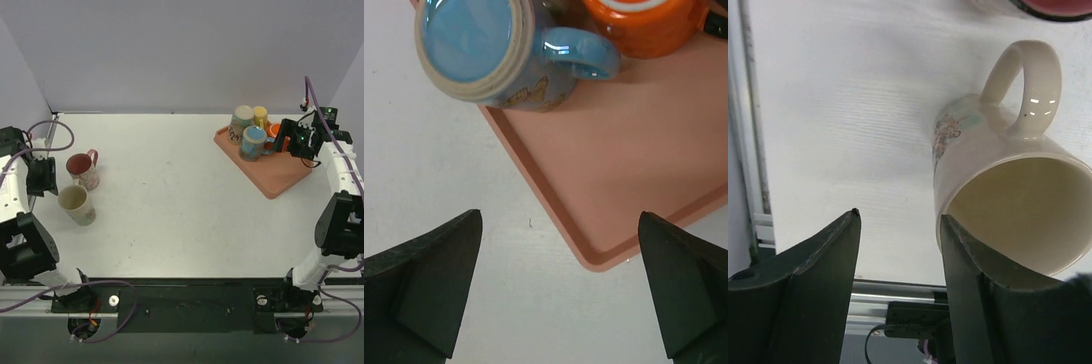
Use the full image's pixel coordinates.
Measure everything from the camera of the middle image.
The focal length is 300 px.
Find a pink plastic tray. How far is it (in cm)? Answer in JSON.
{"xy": [651, 151], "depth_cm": 27.0}
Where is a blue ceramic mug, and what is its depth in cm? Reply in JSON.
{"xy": [475, 49], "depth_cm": 17.7}
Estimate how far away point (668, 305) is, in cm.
10.9
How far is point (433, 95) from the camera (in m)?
0.34
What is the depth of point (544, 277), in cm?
33.9
